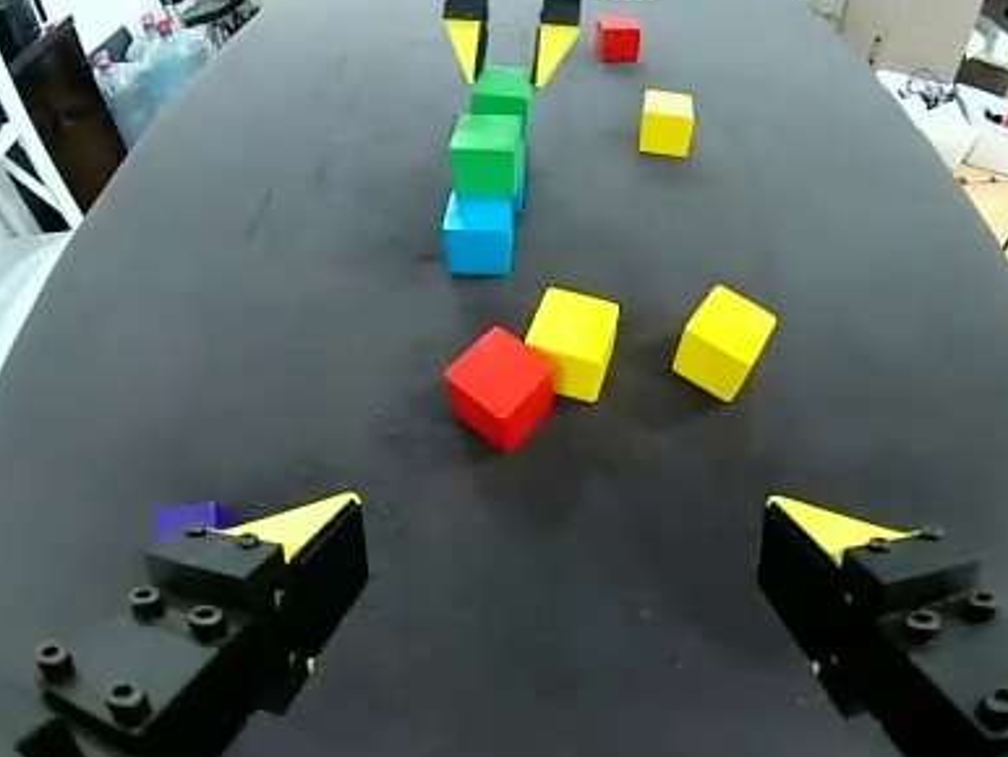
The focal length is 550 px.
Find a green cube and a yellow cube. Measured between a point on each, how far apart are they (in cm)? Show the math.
Green cube: at (487, 150), depth ≈ 23.9 cm
Yellow cube: at (729, 330), depth ≈ 21.2 cm
Difference in the image plane ≈ 12.8 cm
Depth difference = 23.9 - 21.2 = 2.7 cm
Distance = √(difference in the image plane² + depth difference²) = √(12.8² + 2.7²) = 13.1 cm
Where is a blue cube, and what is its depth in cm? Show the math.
Location: (479, 233)
Edges: (477, 199), (477, 275)
Span in the image = 275 - 199 = 76 px
Physical span ≈ 3.6 cm
Distance from the camera = focal length × physical span / span in the image = 550 × 3.6 / 76 = 26.1 cm
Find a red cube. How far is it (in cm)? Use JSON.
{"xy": [502, 385], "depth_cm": 19.6}
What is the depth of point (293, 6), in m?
0.549
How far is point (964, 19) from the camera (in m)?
1.449
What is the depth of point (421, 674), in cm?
15.3
